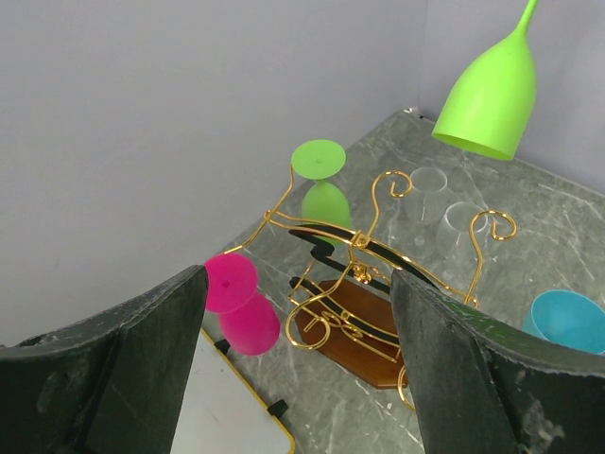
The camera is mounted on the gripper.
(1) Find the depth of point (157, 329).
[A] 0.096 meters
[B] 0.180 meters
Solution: [A]
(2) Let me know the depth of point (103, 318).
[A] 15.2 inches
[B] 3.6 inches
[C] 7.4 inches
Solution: [B]
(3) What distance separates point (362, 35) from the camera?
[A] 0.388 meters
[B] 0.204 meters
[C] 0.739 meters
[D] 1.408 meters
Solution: [C]
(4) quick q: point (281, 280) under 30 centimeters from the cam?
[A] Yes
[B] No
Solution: [B]
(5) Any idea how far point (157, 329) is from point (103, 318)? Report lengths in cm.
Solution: 1.3 centimeters
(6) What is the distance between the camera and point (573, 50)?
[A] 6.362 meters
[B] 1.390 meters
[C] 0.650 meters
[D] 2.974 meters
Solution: [C]
